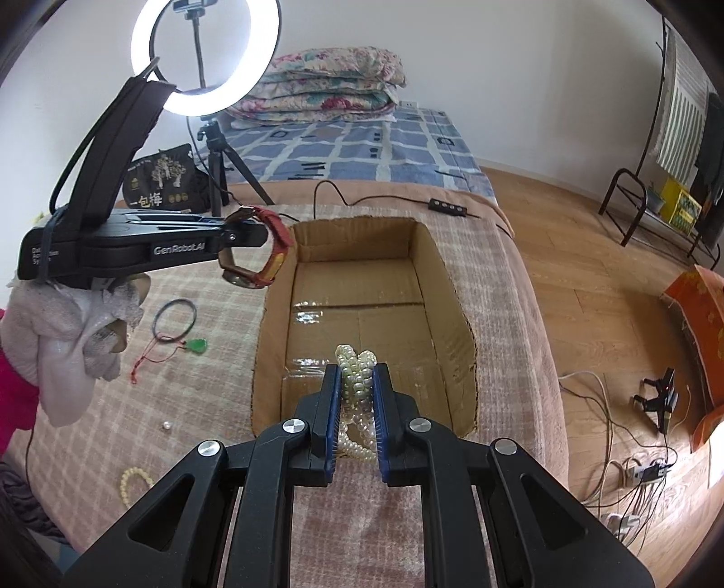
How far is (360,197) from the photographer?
481 mm

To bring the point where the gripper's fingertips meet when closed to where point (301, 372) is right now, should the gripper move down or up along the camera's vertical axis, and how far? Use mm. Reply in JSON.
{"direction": "down", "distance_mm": 33}

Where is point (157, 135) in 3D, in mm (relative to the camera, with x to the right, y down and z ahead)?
(-663, -553, 627)

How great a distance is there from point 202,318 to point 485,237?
0.425 metres

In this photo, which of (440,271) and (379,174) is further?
(379,174)

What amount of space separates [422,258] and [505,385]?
0.174 metres

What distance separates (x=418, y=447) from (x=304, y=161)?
2.390ft

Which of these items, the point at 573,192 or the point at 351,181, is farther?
the point at 573,192

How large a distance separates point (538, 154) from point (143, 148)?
1922 mm

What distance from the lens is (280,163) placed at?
650mm

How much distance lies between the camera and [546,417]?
22.6 centimetres

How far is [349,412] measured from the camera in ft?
0.368

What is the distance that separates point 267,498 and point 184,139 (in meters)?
1.152

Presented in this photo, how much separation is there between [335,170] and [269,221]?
1.625 feet

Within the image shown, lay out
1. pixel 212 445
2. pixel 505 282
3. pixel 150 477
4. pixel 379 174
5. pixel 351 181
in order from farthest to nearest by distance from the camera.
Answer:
1. pixel 379 174
2. pixel 351 181
3. pixel 505 282
4. pixel 150 477
5. pixel 212 445

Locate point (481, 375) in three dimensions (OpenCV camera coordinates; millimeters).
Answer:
(128, 77, 259)

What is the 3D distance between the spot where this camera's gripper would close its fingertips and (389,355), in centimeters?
15.0

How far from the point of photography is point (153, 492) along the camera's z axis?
1.62 inches

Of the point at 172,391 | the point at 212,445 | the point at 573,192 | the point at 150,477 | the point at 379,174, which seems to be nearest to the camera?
the point at 212,445

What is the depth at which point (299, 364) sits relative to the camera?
270 mm

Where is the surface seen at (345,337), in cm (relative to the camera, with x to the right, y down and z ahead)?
(-1.2, 3.9, 29.0)

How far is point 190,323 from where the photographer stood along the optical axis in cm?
30.7

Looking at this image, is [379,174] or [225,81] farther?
[379,174]

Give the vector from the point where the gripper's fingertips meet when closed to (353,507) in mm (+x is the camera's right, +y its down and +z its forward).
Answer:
(-4, 135, 56)

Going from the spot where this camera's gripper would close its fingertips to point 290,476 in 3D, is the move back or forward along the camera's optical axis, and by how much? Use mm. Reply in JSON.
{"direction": "back", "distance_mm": 67}

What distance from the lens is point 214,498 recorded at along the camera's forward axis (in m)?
0.047

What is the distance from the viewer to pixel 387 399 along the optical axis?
8.9 centimetres
